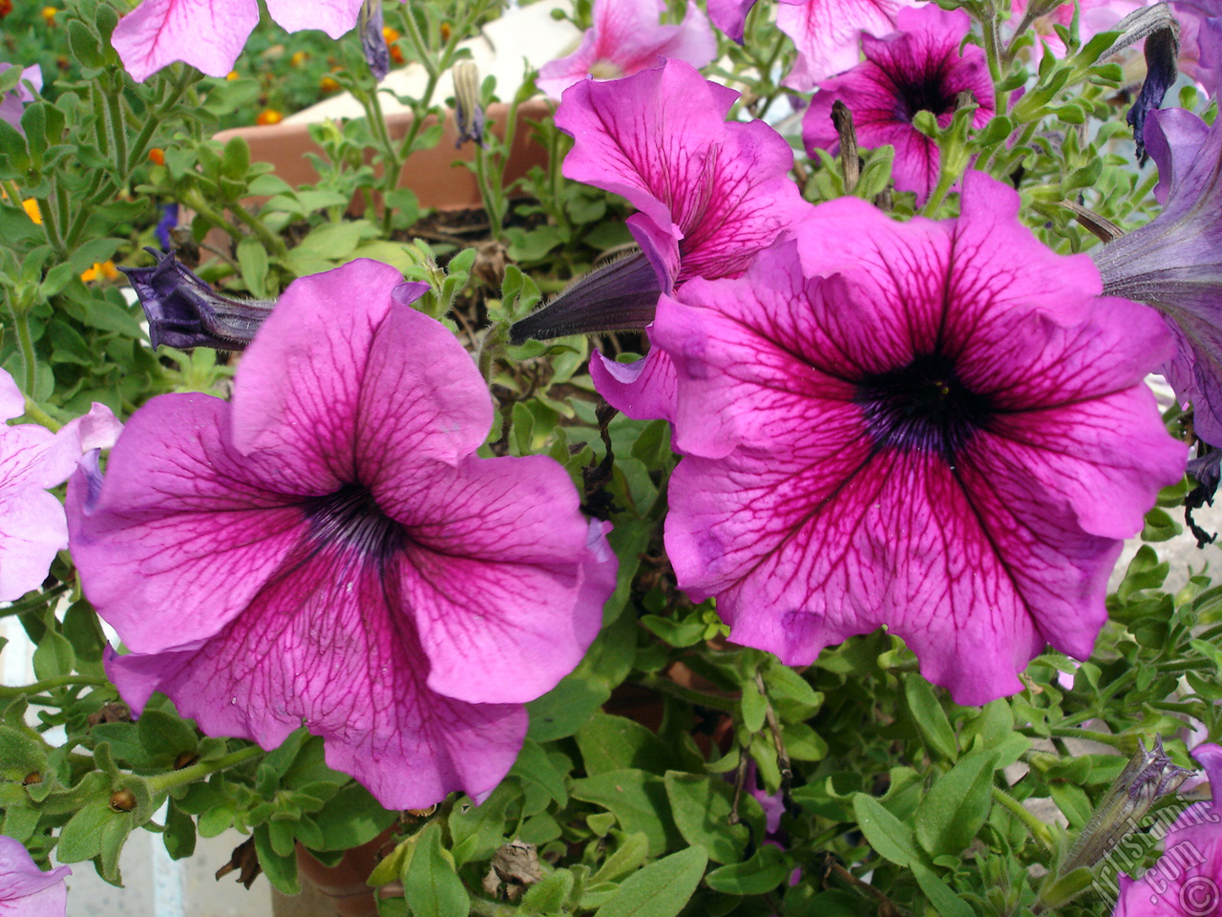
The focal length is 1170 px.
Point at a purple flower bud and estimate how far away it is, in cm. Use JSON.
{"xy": [193, 309], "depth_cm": 19.7}
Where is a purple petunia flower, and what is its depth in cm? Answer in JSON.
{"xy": [344, 550], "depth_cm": 17.8}
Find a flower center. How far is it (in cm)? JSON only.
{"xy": [921, 407], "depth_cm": 17.8}
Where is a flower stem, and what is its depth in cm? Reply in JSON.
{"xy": [201, 769], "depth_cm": 19.6}
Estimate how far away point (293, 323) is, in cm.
15.4
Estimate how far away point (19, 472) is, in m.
0.195
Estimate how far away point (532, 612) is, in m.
0.161
